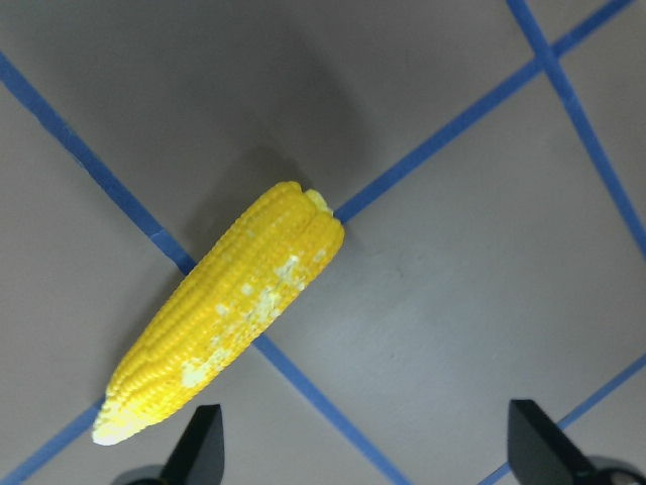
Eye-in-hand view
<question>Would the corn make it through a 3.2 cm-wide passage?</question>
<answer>no</answer>
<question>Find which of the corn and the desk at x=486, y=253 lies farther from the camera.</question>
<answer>the desk</answer>
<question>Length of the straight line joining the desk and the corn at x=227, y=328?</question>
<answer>16.5 cm</answer>
